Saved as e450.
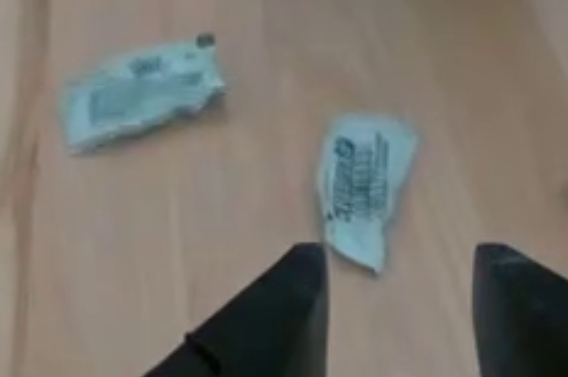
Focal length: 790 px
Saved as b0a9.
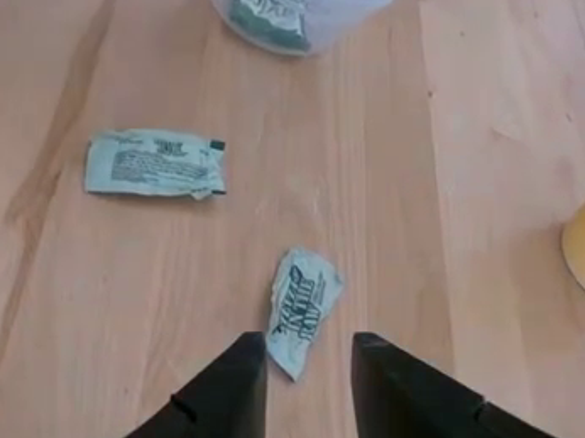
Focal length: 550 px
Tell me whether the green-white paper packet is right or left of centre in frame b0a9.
left
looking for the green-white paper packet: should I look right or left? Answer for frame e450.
right
